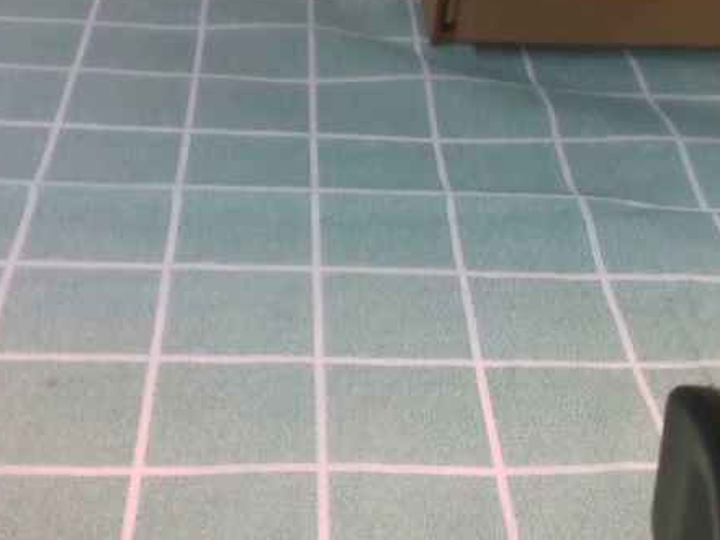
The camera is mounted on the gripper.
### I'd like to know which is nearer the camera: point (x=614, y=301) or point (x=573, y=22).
point (x=614, y=301)

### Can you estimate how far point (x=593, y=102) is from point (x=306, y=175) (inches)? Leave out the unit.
5.1

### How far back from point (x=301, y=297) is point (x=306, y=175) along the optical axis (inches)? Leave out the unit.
1.9

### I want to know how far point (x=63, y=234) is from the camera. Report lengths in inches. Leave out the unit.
12.6

